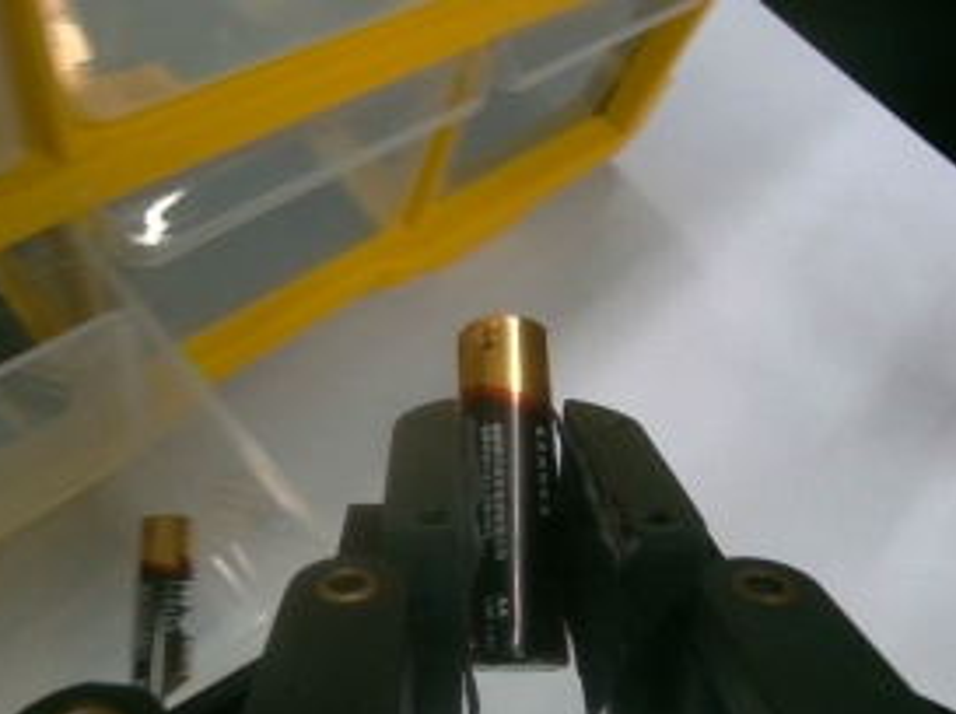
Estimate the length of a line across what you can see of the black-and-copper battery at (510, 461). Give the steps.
True size ≈ 4.2 cm
Opposite edges: (506, 316), (517, 666)
Size in pixels = √((517 − 506)² + (666 − 316)²) = 350 px
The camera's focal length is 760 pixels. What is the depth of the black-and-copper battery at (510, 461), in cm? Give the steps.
Depth = focal length × true size / size in pixels = 760 × 4.2 / 350 = 9.1 cm
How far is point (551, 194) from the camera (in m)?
0.33
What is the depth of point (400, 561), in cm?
7.4
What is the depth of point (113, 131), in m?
0.14
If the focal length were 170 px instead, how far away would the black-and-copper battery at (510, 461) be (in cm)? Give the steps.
Depth = focal length × true size / size in pixels = 170 × 4.2 / 350 = 2.0 cm
